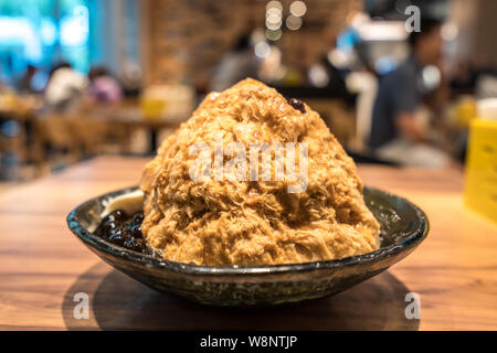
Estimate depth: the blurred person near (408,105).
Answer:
3.64 m
